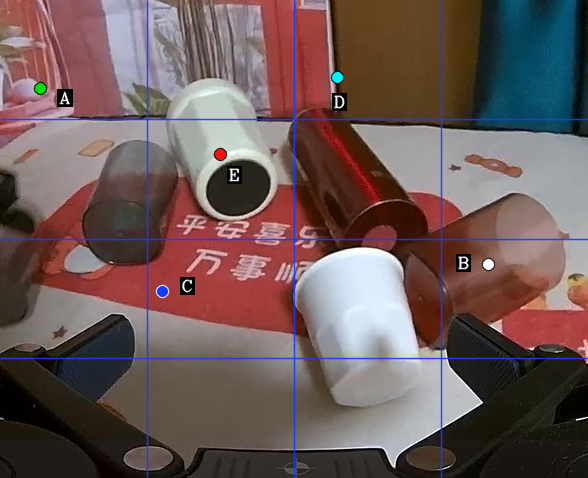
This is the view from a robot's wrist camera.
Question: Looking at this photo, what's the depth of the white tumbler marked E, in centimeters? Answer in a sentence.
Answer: The white tumbler marked E appears at a camera distance of 35.8 centimeters.

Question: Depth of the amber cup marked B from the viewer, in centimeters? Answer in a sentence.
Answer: From the lens, the amber cup marked B is about 24.7 centimeters away.

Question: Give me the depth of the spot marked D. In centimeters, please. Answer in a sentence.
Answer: Measured from the camera, the spot marked D is 73.8 centimeters away.

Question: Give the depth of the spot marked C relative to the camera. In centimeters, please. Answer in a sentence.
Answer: Relative to the camera, the spot marked C sits at a depth of 33.2 centimeters.

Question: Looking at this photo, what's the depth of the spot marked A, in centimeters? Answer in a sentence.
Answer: The camera sees the spot marked A at a depth of 78.8 centimeters.

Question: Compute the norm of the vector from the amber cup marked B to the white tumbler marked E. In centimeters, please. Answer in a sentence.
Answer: The Euclidean distance from the amber cup marked B to the white tumbler marked E measures 21.0 centimeters.

